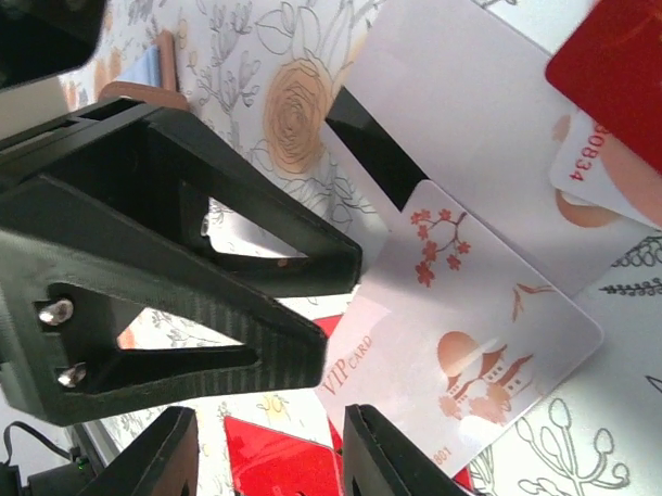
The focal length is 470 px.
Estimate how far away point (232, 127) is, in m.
0.20
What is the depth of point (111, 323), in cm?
12.9
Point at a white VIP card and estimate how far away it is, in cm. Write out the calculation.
Position in the image: (461, 335)
Opposite edges: (362, 284), (516, 417)
Span in pixels = sqrt((516 - 362)^2 + (417 - 284)^2) = 203 px
Actual span ≈ 5.3 cm
Depth = focal length * actual span / span in pixels = 470 * 5.3 / 203 = 12.3 cm
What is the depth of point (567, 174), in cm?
9.0
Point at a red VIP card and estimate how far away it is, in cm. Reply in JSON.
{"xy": [637, 67], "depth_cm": 7.8}
